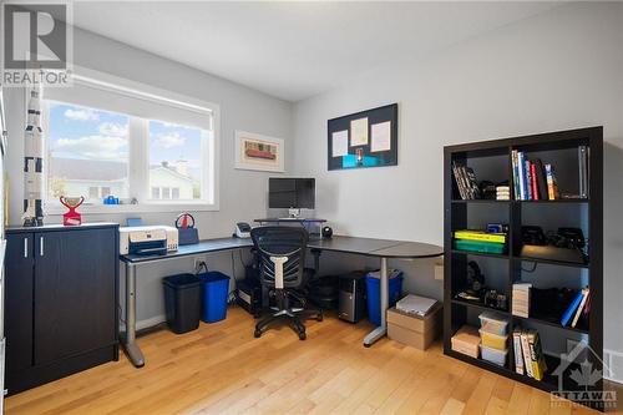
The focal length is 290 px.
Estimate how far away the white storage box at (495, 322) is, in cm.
211.4
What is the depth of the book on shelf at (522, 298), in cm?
196.0
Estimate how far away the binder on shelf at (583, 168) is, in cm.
177.7
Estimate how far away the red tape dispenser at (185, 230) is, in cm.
288.3
